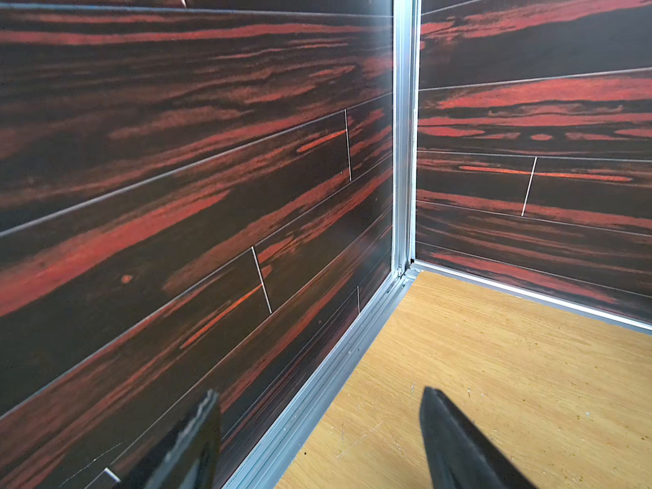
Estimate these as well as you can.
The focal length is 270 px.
What's the length of the vector from the spot at pixel <384, 183> to the spot at pixel <526, 442> in cm? Answer in JSON. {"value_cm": 44.4}
If I'm looking through this camera, how far away is the spot at pixel <384, 183> in cm? Answer in JSON. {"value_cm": 57.8}
How far does the camera sit from the spot at pixel <374, 92> in cm? Answer in JSON. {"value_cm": 47.6}
Is the spot at pixel <562, 148> nearer the camera than the spot at pixel <3, 39>, or is it the reverse? Answer in JSON. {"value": "spot at pixel <3, 39>"}
Is the spot at pixel <382, 400> in front of the spot at pixel <390, 188>, as seen from the camera? Answer in JSON. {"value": true}
The spot at pixel <374, 92> from the spot at pixel <390, 188>, distance in cm? Answer in JSON. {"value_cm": 19.5}
Give me the depth of the spot at pixel <526, 442>. Answer in cm. Answer in JSON. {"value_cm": 36.7}
What's the as-the-crow-flies distance from the spot at pixel <3, 39> to the spot at pixel <562, 148> in cm? Answer in JSON. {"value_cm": 64.1}
